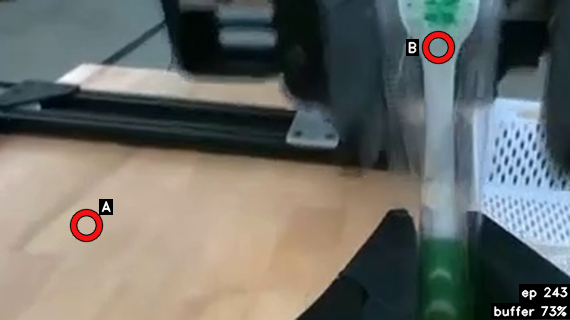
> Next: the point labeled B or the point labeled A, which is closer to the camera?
The point labeled B.
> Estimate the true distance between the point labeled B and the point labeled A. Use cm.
~40.3 centimeters.
